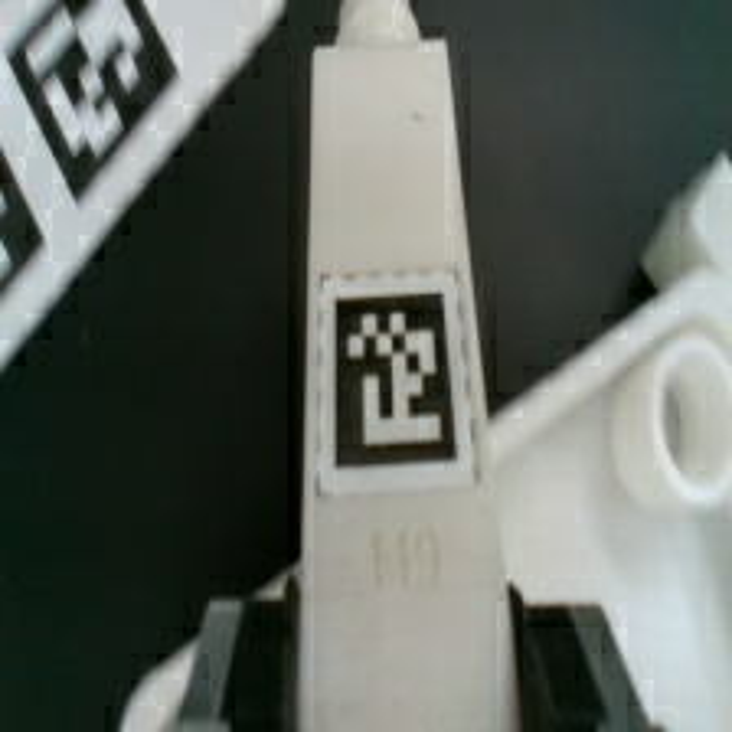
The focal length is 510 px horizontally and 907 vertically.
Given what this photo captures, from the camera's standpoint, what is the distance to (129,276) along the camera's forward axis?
19.1 centimetres

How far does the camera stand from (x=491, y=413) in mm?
193

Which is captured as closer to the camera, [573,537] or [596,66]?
[573,537]

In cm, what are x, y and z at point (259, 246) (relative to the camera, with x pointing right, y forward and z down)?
(-4.2, 19.6, -2.4)

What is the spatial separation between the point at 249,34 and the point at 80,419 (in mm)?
104

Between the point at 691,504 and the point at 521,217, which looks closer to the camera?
the point at 691,504

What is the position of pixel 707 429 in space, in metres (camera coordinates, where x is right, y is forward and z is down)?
(0.117, 0.180, 0.014)

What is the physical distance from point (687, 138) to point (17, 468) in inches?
10.48

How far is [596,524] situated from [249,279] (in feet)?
0.451

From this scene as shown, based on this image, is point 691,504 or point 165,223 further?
point 165,223

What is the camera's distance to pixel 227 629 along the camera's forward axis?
0.083m

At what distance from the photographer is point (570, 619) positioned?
8.2cm

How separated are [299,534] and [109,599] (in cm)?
6.5

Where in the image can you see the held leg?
(393,197)

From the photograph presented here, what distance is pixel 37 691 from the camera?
172 millimetres

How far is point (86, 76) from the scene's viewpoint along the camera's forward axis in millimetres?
200

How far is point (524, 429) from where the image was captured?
0.169 metres

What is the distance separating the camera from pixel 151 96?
0.659ft
